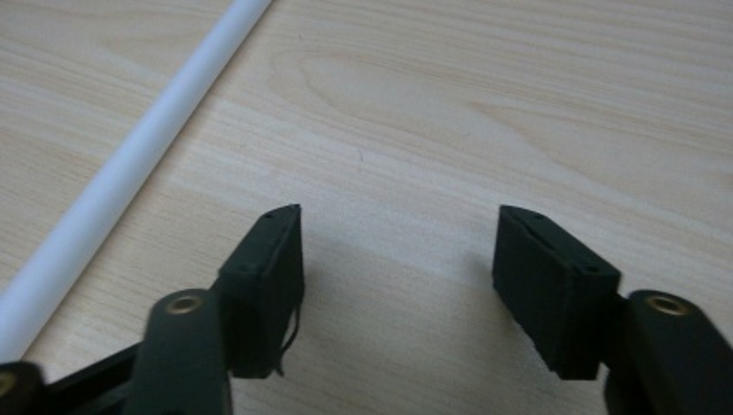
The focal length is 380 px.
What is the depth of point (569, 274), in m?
0.07
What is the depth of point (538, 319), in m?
0.07
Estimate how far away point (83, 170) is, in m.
0.13
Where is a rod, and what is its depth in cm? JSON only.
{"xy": [130, 163], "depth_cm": 12.7}
